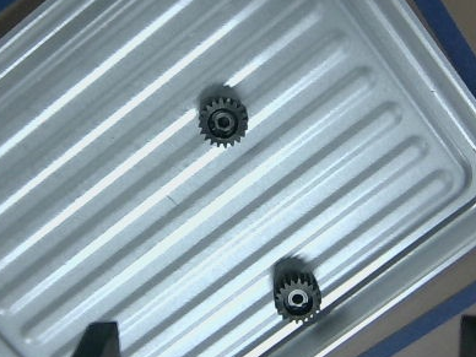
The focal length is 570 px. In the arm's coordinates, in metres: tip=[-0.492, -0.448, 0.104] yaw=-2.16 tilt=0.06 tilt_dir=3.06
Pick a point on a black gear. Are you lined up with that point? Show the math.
Black gear: pixel (223, 115)
Where the gripper would land: (264, 223)
Error right in the picture ≈ -0.017 m
Error up in the picture ≈ 0.051 m
Picture right, in the arm's axes = (cos(yaw), sin(yaw)) = (cos(-2.16), sin(-2.16)) = (-0.556, -0.831)
Picture up, in the arm's axes = (-sin(yaw), cos(yaw)) = (0.831, -0.556)
Move = error right × picture right + error up × picture up = -0.017 × (-0.556, -0.831) + 0.051 × (0.831, -0.556) = (0.052, -0.014) m
Target = tip + move = (-0.492, -0.448) + (0.052, -0.014) = (-0.440, -0.462) m
Length of the move = √(0.052² + (-0.014)²) = 0.054 m
Lined up (within 0.02 m)? 0.054 ≥ 0.02, so no
